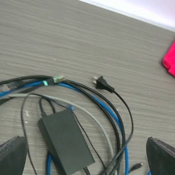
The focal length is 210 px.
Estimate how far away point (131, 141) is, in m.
0.429
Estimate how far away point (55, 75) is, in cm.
43.5
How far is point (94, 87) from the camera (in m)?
0.456
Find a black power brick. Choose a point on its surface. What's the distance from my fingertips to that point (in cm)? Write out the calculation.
Where the fingertips would meet: at (86, 141), depth ≈ 14.9 cm
Black power brick: at (66, 144), depth ≈ 33.7 cm
Ahead = object depth − fingertip depth = 33.7 − 14.9 = 18.8 cm
Right of the fingertips ≈ -3.6 cm
Down from the fingertips ≈ 2.7 cm
Total distance = √(ahead² + right² + down²) = √(18.8² + (-3.6)² + 2.7²) = 19.3 cm
